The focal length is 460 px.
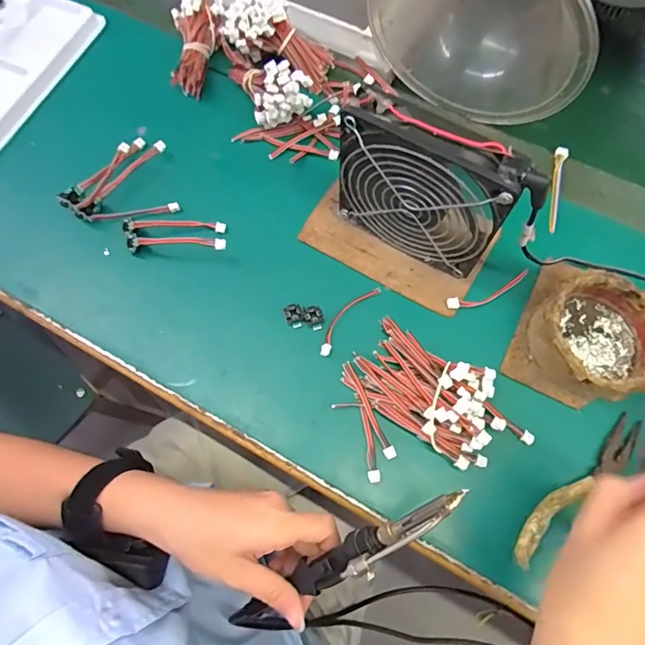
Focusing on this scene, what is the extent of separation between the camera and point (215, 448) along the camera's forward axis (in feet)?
1.530

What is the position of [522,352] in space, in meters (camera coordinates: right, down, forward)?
(0.153, 0.023, 0.350)

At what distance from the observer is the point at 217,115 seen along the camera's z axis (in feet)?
1.417

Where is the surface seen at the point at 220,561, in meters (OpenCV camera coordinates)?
(-0.065, 0.154, 0.294)

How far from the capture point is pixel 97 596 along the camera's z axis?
0.259 meters

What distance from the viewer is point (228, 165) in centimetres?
41.7

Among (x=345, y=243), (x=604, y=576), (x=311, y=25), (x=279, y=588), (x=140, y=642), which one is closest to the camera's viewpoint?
(x=604, y=576)

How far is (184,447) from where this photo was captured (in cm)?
47.1

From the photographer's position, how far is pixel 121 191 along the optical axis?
0.396 metres

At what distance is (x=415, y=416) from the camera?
12.79 inches

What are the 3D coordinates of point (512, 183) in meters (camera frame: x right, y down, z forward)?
(0.108, -0.079, 0.259)

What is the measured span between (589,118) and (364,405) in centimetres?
35.5

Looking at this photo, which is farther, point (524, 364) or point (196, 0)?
point (196, 0)

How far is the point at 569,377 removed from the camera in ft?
1.038

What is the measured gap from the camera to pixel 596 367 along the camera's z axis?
13.23 inches

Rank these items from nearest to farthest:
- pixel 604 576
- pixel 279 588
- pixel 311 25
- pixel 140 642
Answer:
pixel 604 576 < pixel 140 642 < pixel 279 588 < pixel 311 25

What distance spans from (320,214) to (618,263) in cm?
25.2

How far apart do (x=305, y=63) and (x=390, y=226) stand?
194mm

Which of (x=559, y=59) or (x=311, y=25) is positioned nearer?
(x=559, y=59)

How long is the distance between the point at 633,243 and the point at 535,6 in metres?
0.210

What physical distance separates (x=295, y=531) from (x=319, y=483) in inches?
1.47

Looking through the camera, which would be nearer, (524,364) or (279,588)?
(279,588)

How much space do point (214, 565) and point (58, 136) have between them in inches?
16.73
